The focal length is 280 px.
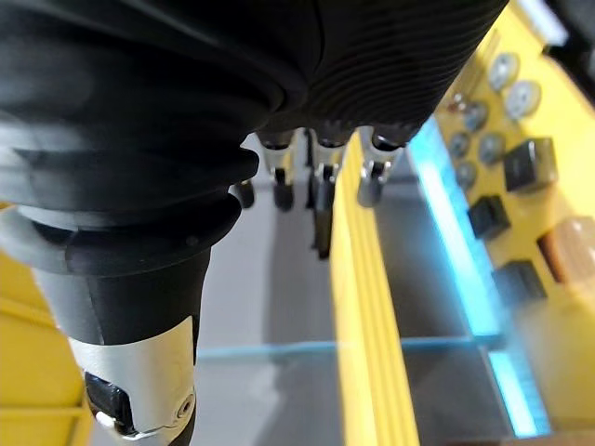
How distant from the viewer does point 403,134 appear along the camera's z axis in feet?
0.342

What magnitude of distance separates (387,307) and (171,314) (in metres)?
0.383

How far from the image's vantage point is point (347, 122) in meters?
0.080

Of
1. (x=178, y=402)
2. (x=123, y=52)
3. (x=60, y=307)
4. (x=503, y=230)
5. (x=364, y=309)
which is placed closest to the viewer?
(x=123, y=52)

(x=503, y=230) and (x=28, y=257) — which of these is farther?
(x=503, y=230)

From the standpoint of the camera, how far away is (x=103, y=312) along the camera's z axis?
6.2cm

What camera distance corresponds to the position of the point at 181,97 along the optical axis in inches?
1.73

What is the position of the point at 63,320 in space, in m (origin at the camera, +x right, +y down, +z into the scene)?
(-0.051, 0.020, 0.064)

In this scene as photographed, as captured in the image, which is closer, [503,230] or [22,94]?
[22,94]

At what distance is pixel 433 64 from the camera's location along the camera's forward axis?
0.064 meters

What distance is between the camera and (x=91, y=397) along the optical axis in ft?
0.267

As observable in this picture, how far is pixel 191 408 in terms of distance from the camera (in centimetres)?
10.3

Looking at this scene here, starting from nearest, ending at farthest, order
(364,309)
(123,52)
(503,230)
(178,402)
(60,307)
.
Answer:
(123,52) < (60,307) < (178,402) < (364,309) < (503,230)

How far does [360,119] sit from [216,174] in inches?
1.81

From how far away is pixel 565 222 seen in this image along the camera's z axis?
0.562 metres

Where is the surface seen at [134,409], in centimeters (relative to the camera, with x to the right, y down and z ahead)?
(-4.5, 5.2, 8.2)

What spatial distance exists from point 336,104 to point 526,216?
0.866m

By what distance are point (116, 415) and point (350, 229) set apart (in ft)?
1.356

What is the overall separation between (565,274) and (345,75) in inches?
29.95

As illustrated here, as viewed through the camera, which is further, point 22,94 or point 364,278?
point 364,278

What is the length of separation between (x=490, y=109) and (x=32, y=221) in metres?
1.051

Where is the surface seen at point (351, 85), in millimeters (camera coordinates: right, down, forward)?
(15, -35, 66)

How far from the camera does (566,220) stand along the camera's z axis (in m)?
0.561
